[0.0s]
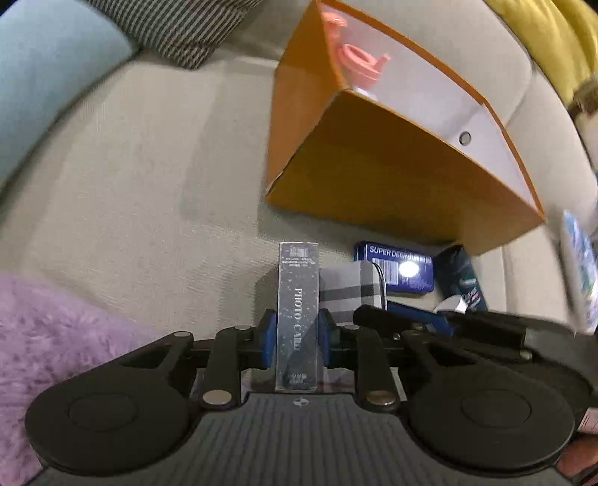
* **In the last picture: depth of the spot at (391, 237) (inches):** 10
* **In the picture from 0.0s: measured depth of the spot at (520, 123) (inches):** 15
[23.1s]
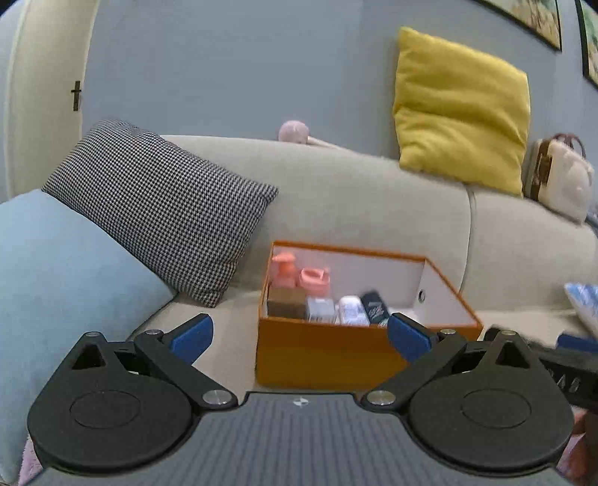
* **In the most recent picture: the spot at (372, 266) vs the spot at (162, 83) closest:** spot at (372, 266)
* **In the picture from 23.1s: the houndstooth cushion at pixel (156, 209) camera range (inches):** 16
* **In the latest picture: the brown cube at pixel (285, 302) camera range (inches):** 15
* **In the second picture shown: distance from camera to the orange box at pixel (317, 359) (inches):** 11
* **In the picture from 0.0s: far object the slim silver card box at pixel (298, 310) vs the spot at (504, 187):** spot at (504, 187)
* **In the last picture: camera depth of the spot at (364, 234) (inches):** 21
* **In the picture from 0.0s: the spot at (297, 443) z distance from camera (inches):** 2
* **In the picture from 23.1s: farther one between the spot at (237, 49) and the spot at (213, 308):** spot at (237, 49)
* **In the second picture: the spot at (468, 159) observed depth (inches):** 21
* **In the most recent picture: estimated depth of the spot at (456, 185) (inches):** 22
